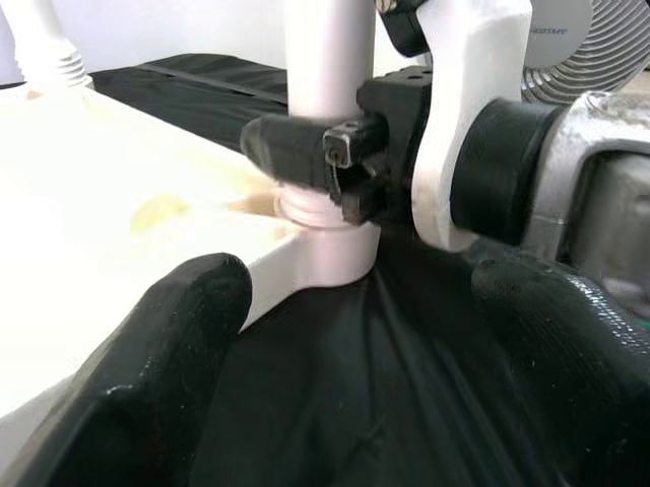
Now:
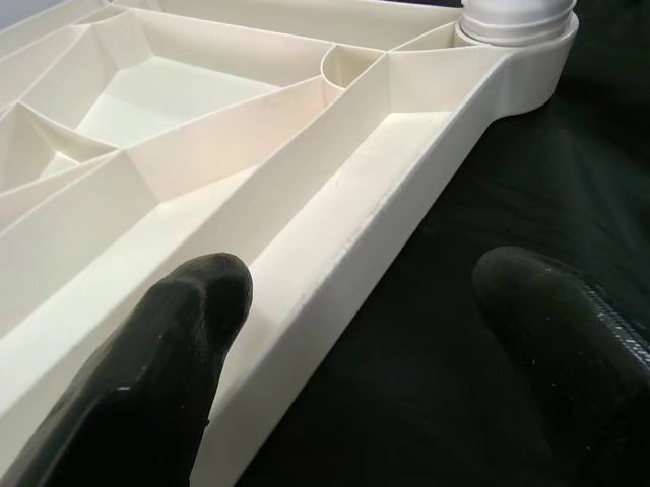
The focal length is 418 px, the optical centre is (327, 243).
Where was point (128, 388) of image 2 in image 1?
on the gripper
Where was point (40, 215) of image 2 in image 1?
out of view
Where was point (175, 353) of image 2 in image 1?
on the gripper
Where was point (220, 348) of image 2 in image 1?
on the gripper
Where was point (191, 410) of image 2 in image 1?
on the gripper
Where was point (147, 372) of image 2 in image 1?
on the gripper
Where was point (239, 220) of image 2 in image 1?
out of view
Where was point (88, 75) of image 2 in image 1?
out of view
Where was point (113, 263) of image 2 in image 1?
out of view
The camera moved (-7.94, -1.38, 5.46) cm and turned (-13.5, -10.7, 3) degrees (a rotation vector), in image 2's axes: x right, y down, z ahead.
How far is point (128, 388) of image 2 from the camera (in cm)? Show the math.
Same point in image 1: it moves with the camera, so can't triangulate
Estimated depth ~ 5.5 cm
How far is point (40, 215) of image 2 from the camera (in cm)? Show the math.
Same point in image 1: out of view, so can't triangulate
Estimated depth ~ 14.7 cm
